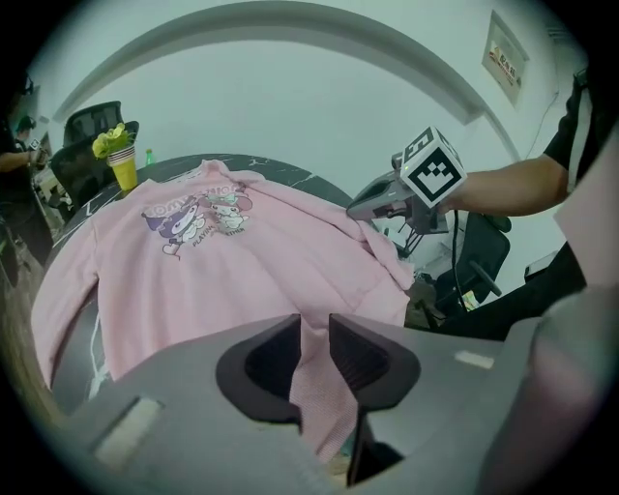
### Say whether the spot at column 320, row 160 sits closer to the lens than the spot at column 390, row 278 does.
No

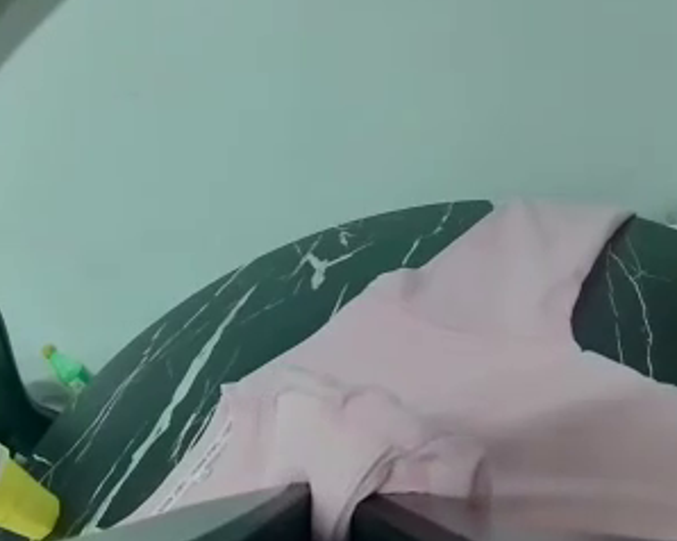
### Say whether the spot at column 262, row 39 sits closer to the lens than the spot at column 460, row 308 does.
No

